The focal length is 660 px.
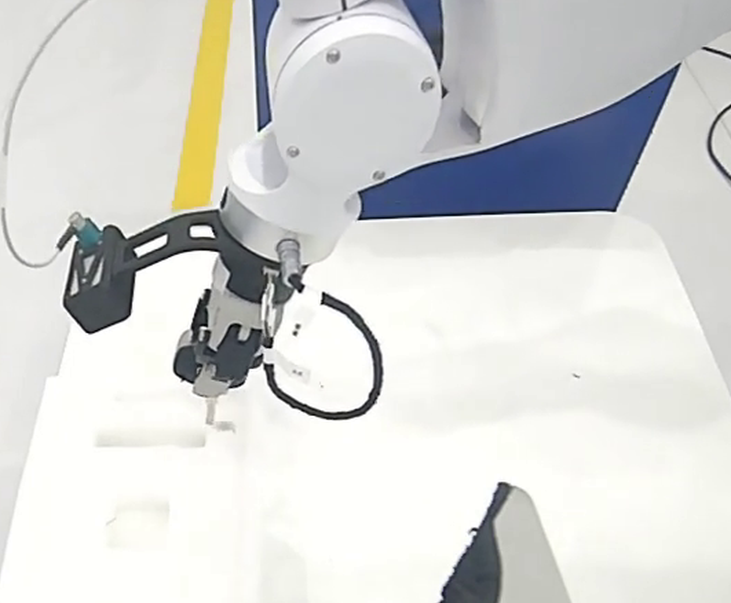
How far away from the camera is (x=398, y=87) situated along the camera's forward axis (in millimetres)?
334

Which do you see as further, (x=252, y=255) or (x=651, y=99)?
(x=651, y=99)

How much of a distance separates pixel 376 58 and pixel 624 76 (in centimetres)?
12.7

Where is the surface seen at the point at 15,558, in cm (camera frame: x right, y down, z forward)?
(-25.2, 18.6, 42.6)

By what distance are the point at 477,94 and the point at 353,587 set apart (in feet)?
1.09

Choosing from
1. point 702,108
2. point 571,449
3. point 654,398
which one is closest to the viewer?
point 571,449

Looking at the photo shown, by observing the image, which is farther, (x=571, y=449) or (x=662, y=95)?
(x=662, y=95)

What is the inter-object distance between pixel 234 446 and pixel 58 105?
1.92m

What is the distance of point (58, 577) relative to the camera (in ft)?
1.40

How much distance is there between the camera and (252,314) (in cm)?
42.4

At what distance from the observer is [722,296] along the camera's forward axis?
1.65 meters

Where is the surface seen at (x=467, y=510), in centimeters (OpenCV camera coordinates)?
(8.3, 16.4, 54.9)

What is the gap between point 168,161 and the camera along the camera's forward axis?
1898 millimetres

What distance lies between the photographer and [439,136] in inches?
15.21

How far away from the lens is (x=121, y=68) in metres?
2.23

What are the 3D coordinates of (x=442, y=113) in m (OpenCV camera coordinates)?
(0.035, -0.093, 0.386)

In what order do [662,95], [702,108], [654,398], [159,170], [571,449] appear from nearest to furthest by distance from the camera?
[571,449] → [654,398] → [662,95] → [159,170] → [702,108]

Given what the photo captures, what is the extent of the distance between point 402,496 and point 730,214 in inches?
60.35

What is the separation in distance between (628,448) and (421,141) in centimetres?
37.0

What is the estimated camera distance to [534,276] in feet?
2.44

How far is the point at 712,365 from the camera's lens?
0.68m

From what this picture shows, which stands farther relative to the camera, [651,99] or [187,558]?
[651,99]

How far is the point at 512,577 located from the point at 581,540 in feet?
1.57
